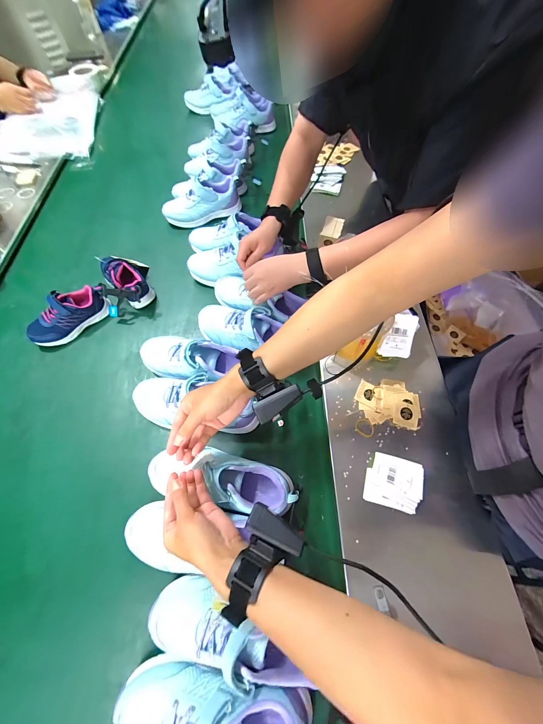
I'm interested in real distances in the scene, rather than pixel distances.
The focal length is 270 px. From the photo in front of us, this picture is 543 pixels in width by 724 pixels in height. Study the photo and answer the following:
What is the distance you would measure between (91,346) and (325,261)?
1.749 feet

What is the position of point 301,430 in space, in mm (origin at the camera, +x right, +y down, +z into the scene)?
(57, 131, 506)

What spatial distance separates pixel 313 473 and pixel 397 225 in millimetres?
435

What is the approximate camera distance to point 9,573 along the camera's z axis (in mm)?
422

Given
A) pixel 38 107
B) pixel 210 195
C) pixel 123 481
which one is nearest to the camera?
pixel 123 481

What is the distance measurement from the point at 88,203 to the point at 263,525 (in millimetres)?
1115

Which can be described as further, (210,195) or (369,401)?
(210,195)

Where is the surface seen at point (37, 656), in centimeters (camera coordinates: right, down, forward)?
(-31.7, 40.0, 36.1)

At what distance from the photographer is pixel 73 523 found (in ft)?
1.543

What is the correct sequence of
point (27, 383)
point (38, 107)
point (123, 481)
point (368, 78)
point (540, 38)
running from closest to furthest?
1. point (540, 38)
2. point (368, 78)
3. point (123, 481)
4. point (27, 383)
5. point (38, 107)

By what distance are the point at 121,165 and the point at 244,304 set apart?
0.933 m

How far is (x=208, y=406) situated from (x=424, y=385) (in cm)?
42.6

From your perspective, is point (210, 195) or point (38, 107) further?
point (38, 107)

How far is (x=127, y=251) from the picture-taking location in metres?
0.750

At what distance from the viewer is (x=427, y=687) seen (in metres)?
0.181

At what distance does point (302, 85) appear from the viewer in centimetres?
41.2

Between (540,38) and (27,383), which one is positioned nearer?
(540,38)

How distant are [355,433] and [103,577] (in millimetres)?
477

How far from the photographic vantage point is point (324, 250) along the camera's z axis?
463 millimetres

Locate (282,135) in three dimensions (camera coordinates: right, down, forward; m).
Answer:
(0.042, -0.889, 1.043)

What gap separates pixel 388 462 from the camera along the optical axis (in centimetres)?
44.9

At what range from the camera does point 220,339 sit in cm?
55.7

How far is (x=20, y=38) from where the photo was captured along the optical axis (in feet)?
5.287
